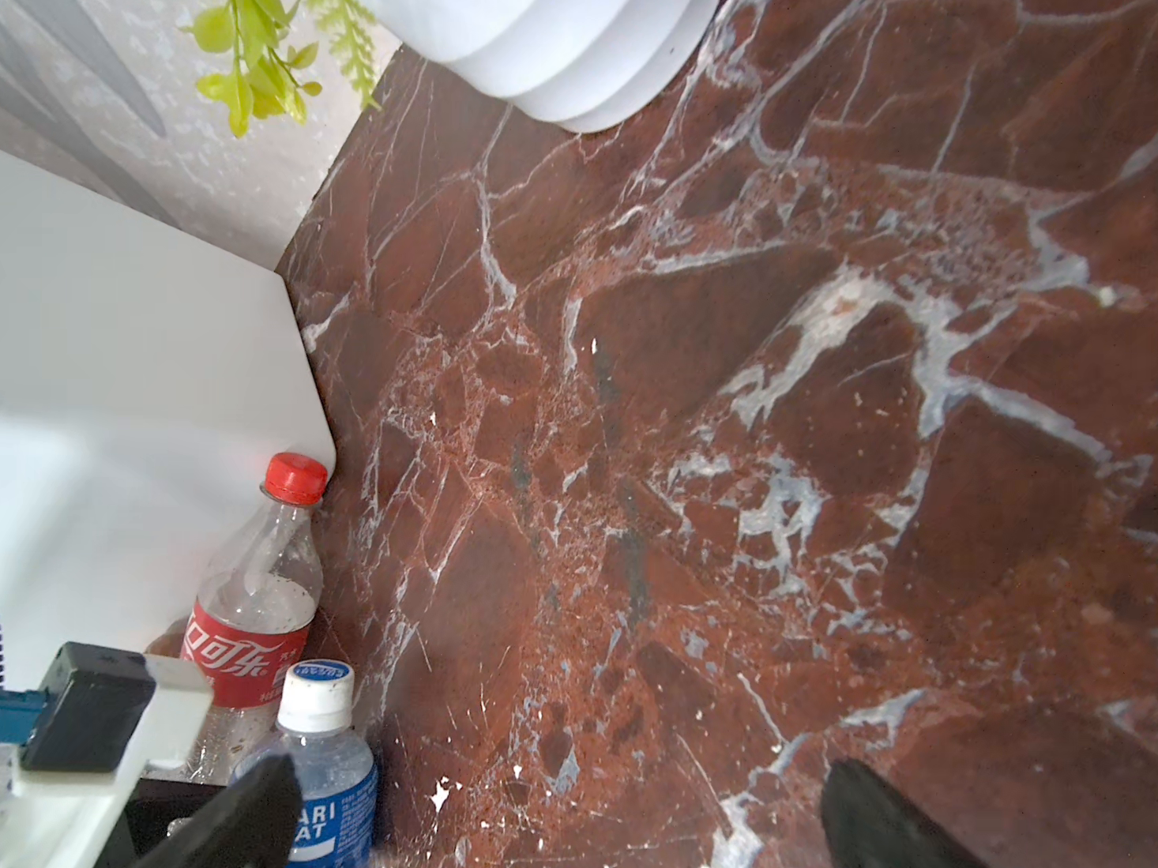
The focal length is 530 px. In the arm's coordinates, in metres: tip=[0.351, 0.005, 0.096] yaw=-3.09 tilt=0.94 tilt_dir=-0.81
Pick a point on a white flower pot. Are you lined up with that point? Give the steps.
White flower pot: pixel (580, 61)
Going straight down, the gripper lands at: (743, 703)
Offset right in the image ≈ -0.022 m
Offset up in the image ≈ 0.193 m
Image right, in the arm's axes = (cos(yaw), sin(yaw)) = (cos(-3.09), sin(-3.09)) = (-0.999, -0.052)
Image up, in the arm's axes = (-sin(yaw), cos(yaw)) = (0.052, -0.999)
Move = offset right × image right + offset up × image up = -0.022 × (-0.999, -0.052) + 0.193 × (0.052, -0.999) = (0.032, -0.192) m
New position = tip + move = (0.351, 0.005) + (0.032, -0.192) = (0.383, -0.187) m
Length of the move = √(0.032² + (-0.192)²) = 0.195 m
Lined up (within 0.02 m)? 0.195 ≥ 0.02, so no
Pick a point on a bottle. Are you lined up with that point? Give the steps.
Bottle: pixel (259, 590)
Going straight down, the gripper lands at: (743, 703)
Offset right in the image ≈ -0.247 m
Offset up in the image ≈ 0.033 m
Image right, in the arm's axes = (cos(yaw), sin(yaw)) = (cos(-3.09), sin(-3.09)) = (-0.999, -0.052)
Image up, in the arm's axes = (-sin(yaw), cos(yaw)) = (0.052, -0.999)
Move = offset right × image right + offset up × image up = -0.247 × (-0.999, -0.052) + 0.033 × (0.052, -0.999) = (0.248, -0.020) m
New position = tip + move = (0.351, 0.005) + (0.248, -0.020) = (0.599, -0.015) m
Length of the move = √(0.248² + (-0.020)²) = 0.249 m
Lined up (within 0.02 m)? 0.249 ≥ 0.02, so no
